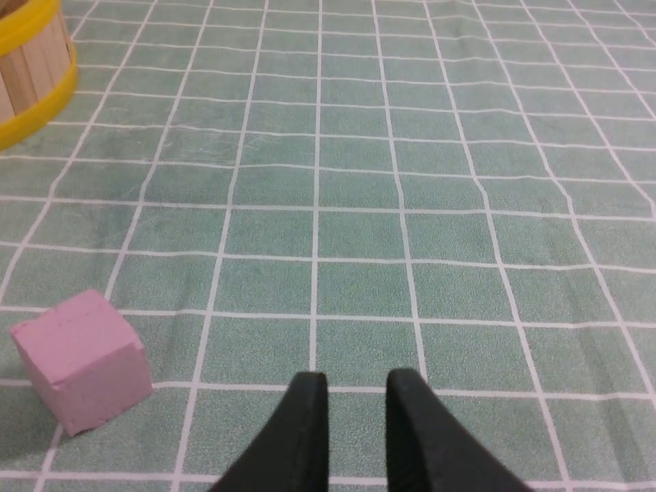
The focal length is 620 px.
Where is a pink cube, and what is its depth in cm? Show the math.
Pixel: (81, 359)
Opposite edges: (57, 304), (114, 417)
Span in the image = sqrt((114 - 57)^2 + (417 - 304)^2) = 127 px
True span ≈ 5.0 cm
Depth = focal length * true span / span in the image = 620 * 5.0 / 127 = 24.4 cm
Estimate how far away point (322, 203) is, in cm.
36.3
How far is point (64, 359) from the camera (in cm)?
22.7
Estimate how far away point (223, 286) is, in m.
0.31
